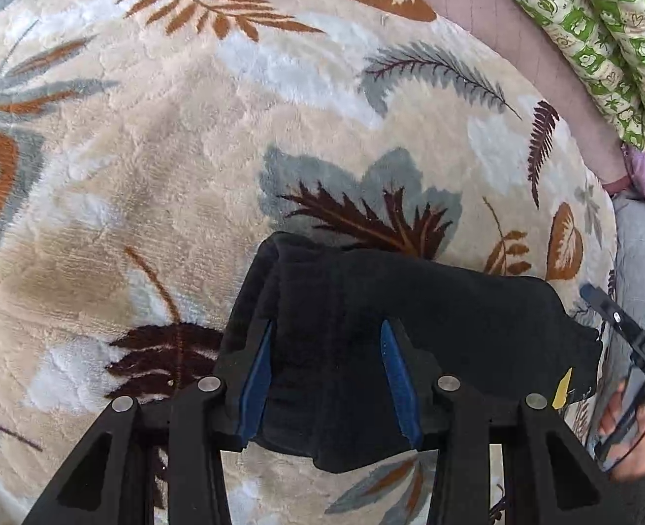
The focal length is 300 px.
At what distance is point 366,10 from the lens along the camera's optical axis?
7.80 inches

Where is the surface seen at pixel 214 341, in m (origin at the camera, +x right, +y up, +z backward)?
(-0.051, -0.038, -0.134)

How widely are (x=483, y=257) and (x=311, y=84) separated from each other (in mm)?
186

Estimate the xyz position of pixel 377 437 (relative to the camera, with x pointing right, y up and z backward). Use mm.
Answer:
(27, -87, -131)

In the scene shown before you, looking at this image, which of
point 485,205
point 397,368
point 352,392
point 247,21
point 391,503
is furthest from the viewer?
point 485,205

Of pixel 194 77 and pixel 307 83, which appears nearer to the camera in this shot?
pixel 194 77

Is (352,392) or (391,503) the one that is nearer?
(352,392)

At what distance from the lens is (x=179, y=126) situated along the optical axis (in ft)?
0.433

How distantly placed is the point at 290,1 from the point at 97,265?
22.2 centimetres

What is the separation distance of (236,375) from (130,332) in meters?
0.069

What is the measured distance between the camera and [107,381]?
0.348 feet

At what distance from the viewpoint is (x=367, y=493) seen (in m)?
0.165

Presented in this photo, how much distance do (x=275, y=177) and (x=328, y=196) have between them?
0.033 metres

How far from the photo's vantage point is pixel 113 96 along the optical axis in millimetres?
115

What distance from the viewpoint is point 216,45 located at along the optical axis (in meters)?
0.142

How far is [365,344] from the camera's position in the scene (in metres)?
0.129

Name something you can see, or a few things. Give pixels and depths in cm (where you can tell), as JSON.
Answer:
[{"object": "leaf-patterned blanket", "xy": [195, 145], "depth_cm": 13.6}, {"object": "yellow tag", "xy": [563, 390]}, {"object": "pink sheet", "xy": [481, 7], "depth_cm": 23.0}, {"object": "green-patterned quilt", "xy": [613, 22]}]

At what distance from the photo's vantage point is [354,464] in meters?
0.130
